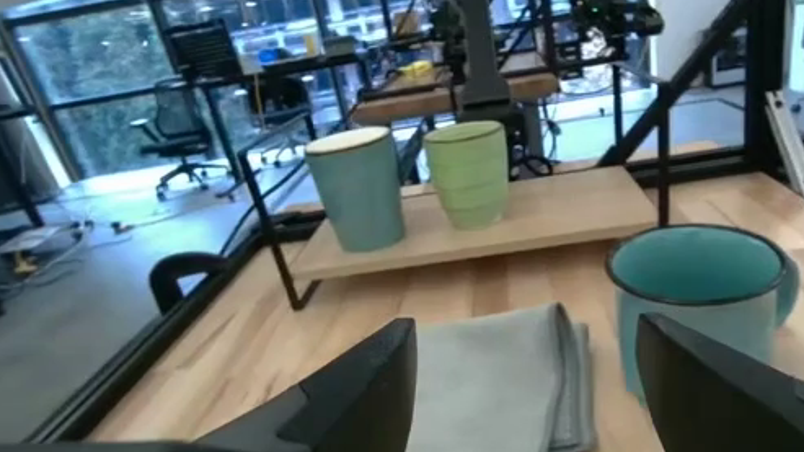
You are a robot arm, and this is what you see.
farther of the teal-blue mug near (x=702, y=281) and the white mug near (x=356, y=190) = The white mug
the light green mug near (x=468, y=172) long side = 121 millimetres
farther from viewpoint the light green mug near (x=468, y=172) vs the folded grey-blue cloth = The light green mug
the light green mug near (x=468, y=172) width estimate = 83 millimetres
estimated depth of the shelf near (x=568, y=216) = 586 millimetres
